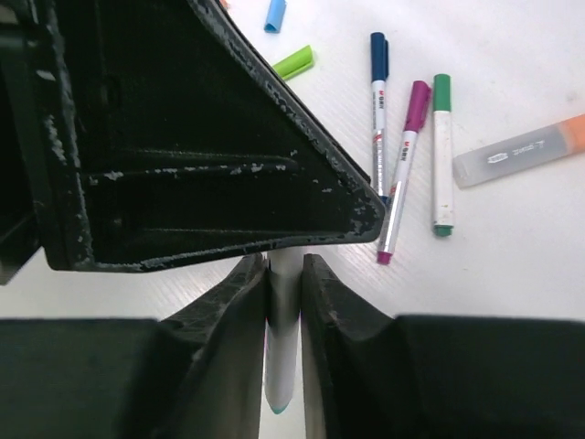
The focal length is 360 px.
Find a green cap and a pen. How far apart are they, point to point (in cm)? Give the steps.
Green cap: pixel (441, 93), depth: about 26.4 cm
Pen: pixel (421, 91), depth: about 26.7 cm
Difference across the image: about 1.4 cm
Depth difference = 26.7 - 26.4 = 0.3 cm
Distance = sqrt(difference across the image^2 + depth difference^2) = sqrt(1.4^2 + 0.3^2) = 1.4 cm
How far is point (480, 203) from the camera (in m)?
0.256
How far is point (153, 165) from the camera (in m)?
0.082
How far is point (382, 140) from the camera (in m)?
0.265
